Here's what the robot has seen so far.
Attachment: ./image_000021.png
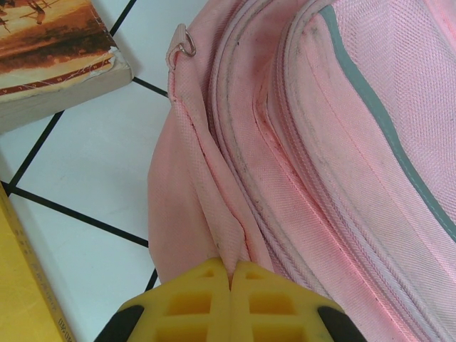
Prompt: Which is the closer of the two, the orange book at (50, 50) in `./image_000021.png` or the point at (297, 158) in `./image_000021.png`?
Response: the point at (297, 158) in `./image_000021.png`

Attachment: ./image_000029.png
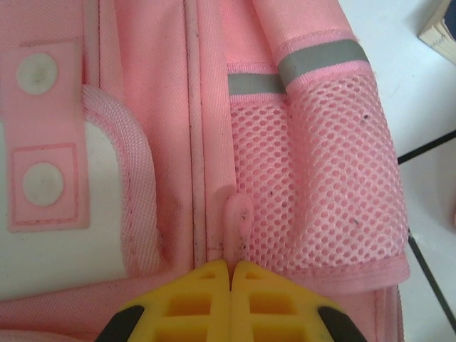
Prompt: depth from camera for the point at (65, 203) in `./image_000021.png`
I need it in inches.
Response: 6.8 inches

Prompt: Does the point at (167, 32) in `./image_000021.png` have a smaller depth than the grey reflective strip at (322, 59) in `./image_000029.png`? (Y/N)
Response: N

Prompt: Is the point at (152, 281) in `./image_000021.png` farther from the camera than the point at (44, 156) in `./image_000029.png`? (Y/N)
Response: Y

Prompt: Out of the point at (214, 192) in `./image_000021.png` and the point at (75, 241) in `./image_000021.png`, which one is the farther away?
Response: the point at (75, 241) in `./image_000021.png`

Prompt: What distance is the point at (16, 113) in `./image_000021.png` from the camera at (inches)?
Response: 6.4 inches

